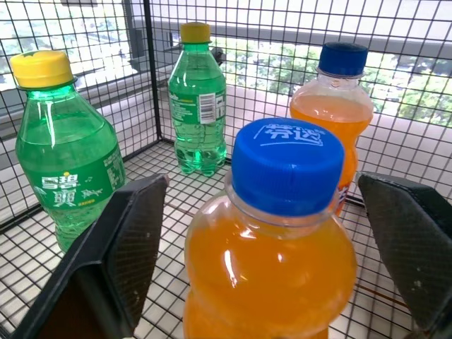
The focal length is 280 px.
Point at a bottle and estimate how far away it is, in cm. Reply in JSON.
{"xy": [279, 247], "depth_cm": 8.2}
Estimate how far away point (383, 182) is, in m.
0.09
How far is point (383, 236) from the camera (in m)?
0.08
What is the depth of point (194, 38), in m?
0.28
